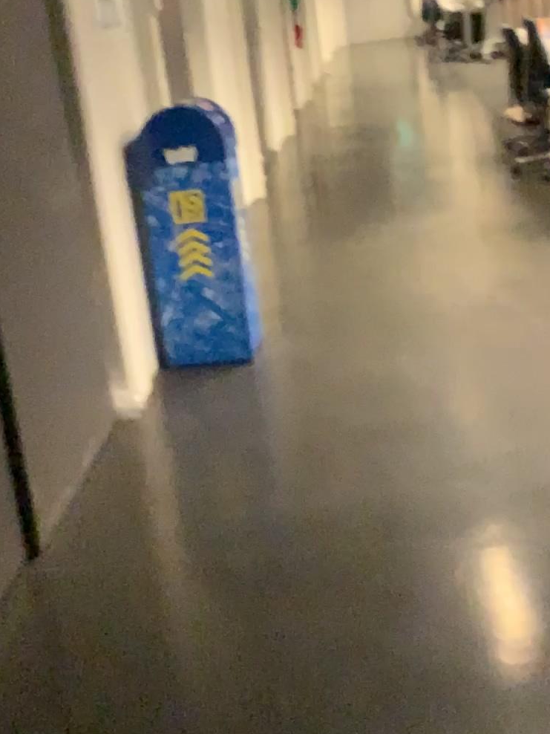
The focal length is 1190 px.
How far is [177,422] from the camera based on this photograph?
4359 mm

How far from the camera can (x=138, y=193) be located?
4817 millimetres

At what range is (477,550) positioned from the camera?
3166mm

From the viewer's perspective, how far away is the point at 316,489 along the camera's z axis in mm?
3663

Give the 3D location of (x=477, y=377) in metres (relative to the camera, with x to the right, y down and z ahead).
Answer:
(0.73, 0.04, 4.31)

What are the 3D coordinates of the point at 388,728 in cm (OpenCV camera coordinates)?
(23, 74, 250)

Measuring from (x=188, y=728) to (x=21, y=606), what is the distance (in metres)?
0.74

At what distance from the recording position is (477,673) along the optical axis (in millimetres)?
2646

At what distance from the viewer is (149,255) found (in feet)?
15.9

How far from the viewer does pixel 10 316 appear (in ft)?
11.0

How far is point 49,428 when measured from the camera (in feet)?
11.8

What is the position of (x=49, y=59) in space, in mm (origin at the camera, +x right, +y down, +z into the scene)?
(-747, -1013, 3879)

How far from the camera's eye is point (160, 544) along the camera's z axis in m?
3.44
